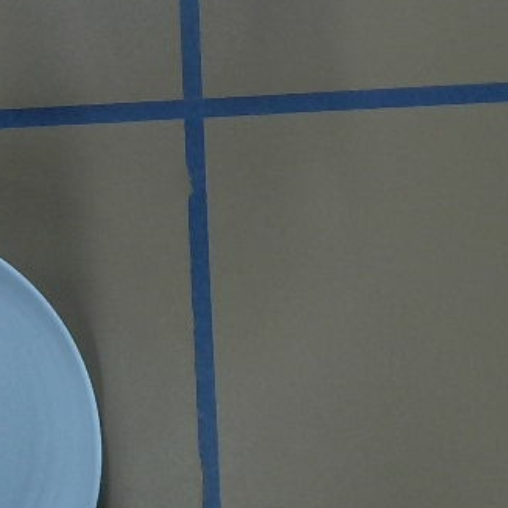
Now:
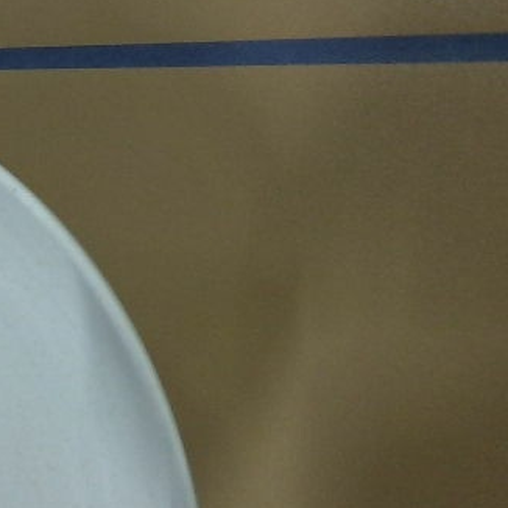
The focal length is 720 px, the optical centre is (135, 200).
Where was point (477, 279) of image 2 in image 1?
[42, 268]
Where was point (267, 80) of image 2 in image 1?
out of view
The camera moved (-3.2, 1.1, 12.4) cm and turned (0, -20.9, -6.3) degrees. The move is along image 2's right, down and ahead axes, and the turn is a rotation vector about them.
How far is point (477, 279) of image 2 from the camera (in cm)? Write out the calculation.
Same point in image 1: (42, 268)
Lens distortion: small
With the camera's turn undone = (42, 268) rotated by (0, 20.9, 6.3) degrees = (301, 273)
Disparity in x = 301 - 477 = -176 px
Pixels from centre = 301 - 135 = 166 px
Depth = (focal length * move right - pixels from centre * move ahead) / disparity = (720 * (-3.2) - 166 * 12.4) / (-176) = (-2304 - 2058.4) / (-176) = -4362.4 / (-176) = 24.8 cm
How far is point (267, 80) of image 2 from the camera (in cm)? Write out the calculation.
Same point in image 1: out of view, so can't triangulate
Estimated depth: about 27.8 cm
